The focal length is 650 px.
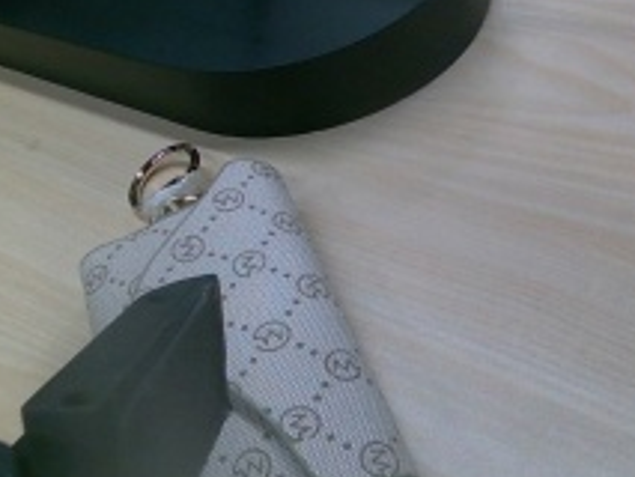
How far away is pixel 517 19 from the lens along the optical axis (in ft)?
0.789

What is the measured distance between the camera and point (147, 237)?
0.626 feet

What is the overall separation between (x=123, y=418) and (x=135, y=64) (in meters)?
0.190

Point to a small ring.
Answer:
(165, 171)

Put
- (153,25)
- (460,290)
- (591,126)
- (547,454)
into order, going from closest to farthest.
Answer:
(547,454)
(460,290)
(591,126)
(153,25)

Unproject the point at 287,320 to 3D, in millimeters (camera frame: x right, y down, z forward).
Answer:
(-6, 19, 155)

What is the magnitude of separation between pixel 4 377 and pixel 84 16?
188 mm

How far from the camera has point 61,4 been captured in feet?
1.106

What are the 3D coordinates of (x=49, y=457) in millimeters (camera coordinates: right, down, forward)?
(-26, 22, 67)

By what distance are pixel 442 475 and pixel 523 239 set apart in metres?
0.071

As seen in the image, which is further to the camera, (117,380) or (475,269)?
(475,269)

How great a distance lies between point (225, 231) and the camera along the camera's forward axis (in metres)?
0.177

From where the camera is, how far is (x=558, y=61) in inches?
8.67

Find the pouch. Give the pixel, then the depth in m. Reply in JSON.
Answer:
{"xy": [281, 347], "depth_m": 0.150}

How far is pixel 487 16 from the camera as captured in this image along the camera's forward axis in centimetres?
24.6

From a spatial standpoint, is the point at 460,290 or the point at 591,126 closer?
the point at 460,290

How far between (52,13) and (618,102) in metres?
0.267

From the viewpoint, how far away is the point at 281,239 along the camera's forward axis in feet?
0.571

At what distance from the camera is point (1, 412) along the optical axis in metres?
0.194
